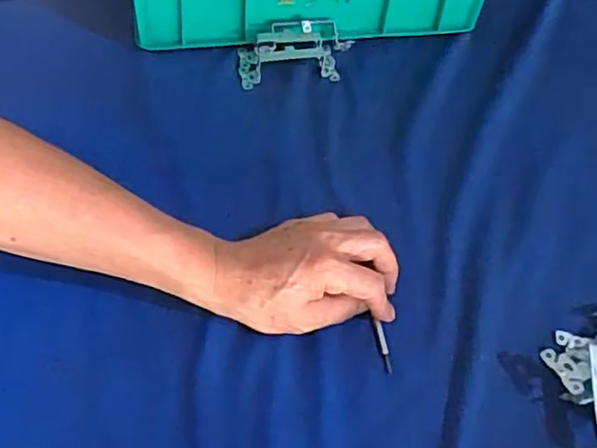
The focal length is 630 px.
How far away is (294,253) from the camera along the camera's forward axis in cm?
45.0

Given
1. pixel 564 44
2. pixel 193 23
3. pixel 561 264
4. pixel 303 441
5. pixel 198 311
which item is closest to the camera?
pixel 303 441

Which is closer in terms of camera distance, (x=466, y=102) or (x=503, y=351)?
(x=503, y=351)

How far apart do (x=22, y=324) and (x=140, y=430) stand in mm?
122

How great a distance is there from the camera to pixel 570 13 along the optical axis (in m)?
0.763

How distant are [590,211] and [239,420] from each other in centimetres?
36.6

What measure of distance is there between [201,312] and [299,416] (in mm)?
101

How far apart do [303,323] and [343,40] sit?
36.2cm

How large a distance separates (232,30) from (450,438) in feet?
1.477

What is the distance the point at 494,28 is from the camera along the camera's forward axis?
29.19 inches

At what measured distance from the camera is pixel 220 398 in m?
0.444

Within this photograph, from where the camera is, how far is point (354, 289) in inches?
17.95

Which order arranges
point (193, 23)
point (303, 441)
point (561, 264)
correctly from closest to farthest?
point (303, 441), point (561, 264), point (193, 23)

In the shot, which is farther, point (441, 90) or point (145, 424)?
point (441, 90)

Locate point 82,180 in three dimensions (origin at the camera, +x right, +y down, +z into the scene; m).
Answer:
(-0.142, -0.030, 0.413)

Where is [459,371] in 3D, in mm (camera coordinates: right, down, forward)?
(117, 105, 478)

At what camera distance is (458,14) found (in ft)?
2.290

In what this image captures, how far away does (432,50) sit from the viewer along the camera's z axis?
692 millimetres

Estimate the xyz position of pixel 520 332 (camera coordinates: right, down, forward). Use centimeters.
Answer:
(17.1, 8.1, 50.3)

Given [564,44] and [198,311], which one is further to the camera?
[564,44]

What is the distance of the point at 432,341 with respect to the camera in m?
0.497

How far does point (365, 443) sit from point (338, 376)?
47mm

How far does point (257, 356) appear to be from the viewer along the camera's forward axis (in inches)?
18.20
